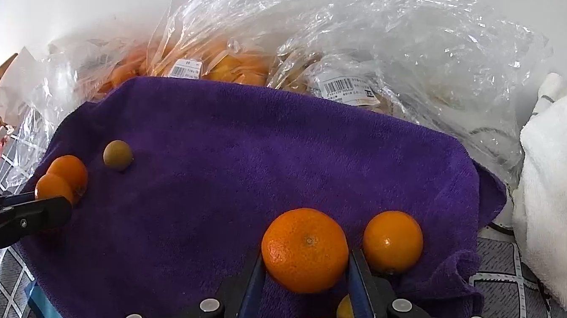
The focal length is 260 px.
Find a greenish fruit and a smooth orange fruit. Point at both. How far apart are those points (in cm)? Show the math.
Greenish fruit: at (117, 155), depth ~ 16.8 cm
Smooth orange fruit: at (393, 242), depth ~ 12.3 cm
Difference across the image ~ 20.2 cm
Depth difference = 16.8 - 12.3 = 4.5 cm
Distance = sqrt(difference across the image**2 + depth difference**2) = sqrt(20.2**2 + 4.5**2) = 20.7 cm
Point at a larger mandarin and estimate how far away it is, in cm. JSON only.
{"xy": [304, 248], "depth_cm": 10.5}
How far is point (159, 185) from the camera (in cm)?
17.1
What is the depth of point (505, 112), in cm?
20.5
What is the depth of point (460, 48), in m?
0.186
